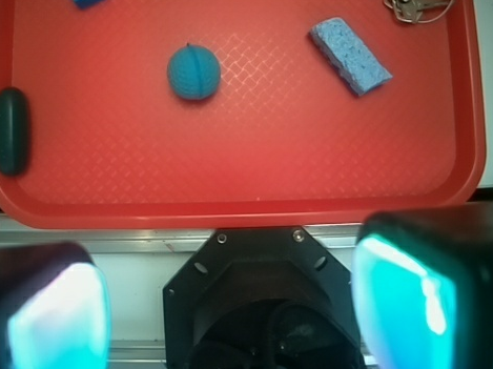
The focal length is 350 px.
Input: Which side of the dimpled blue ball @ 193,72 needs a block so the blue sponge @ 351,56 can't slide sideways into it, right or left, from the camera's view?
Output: Right
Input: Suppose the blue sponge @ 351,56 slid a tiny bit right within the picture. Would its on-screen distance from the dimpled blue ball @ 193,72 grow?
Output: Yes
